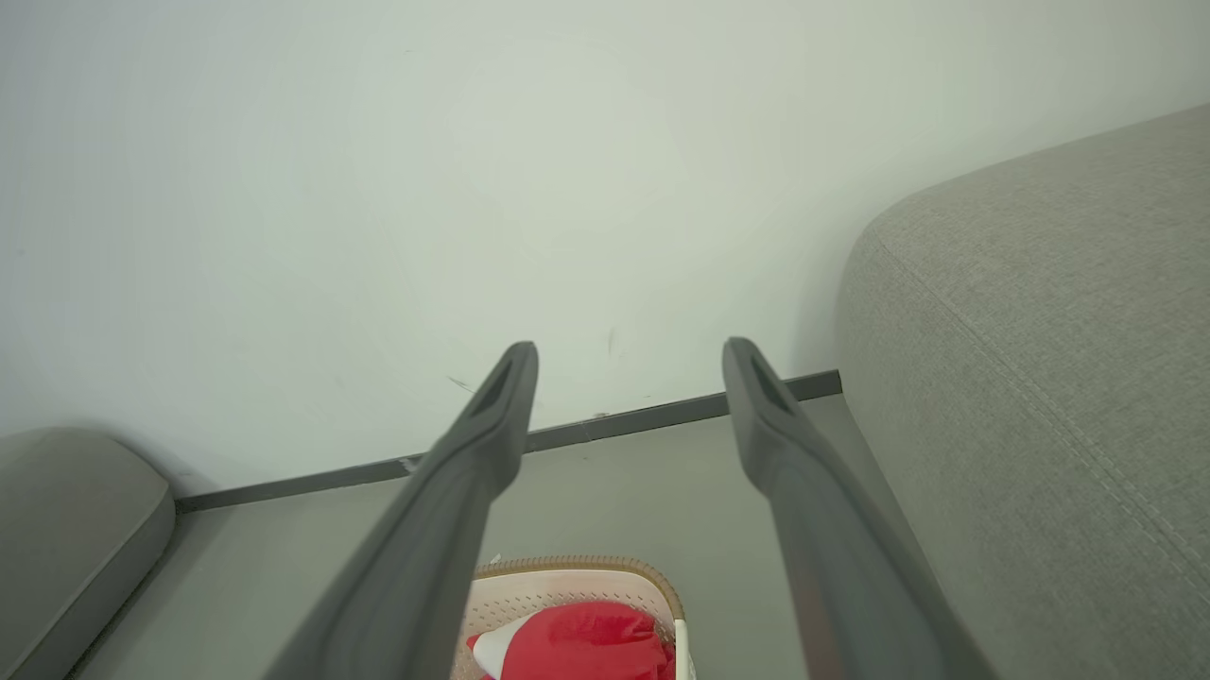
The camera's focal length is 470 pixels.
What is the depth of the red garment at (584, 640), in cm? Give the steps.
Real size ≈ 14.1 cm
Endpoints: (505, 640), (659, 640)
Size in pixels = 659 − 505 = 154 px
Distance from the camera = focal length × real size / size in pixels = 470 × 14.1 / 154 = 43.0 cm
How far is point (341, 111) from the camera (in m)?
0.502
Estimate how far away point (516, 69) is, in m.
0.463
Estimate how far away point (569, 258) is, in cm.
58.3
